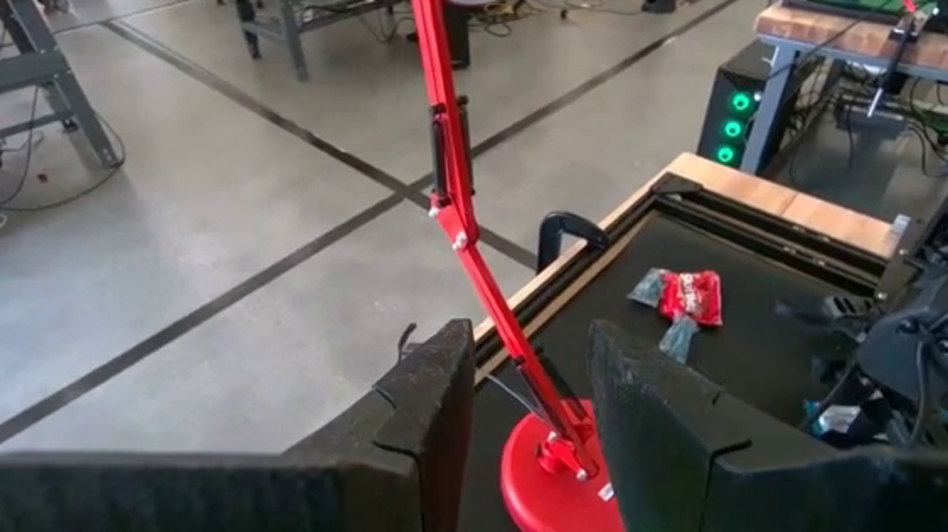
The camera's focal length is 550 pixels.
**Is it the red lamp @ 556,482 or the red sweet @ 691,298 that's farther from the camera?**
the red sweet

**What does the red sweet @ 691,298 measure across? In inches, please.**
2.8 in

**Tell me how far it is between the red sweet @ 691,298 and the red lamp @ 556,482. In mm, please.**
298 mm

